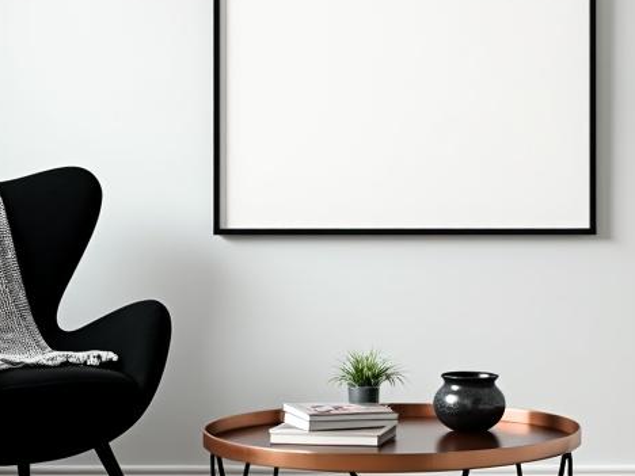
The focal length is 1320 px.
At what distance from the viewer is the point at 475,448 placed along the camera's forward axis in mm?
2764

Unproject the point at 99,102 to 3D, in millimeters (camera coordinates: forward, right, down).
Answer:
(4241, -695, -435)

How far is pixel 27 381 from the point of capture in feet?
11.2

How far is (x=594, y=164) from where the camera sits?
162 inches

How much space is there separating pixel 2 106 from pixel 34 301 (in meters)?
0.69

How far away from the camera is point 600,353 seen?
13.7ft

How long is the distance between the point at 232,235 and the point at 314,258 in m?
0.27

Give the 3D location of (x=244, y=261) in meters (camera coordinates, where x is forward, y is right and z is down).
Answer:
(4.24, -0.23, 0.07)

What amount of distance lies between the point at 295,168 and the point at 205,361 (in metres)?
0.68

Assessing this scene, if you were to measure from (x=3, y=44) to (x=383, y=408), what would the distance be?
1.98 metres

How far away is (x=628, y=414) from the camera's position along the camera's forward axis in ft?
13.7

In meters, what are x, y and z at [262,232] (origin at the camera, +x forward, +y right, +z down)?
(4.21, -0.17, -0.02)

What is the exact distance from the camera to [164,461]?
4307mm

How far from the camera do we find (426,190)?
13.7 feet

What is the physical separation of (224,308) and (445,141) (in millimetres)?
883

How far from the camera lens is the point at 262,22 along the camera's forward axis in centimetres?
418

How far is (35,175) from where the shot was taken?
13.3 ft

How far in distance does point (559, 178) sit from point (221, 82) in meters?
1.12
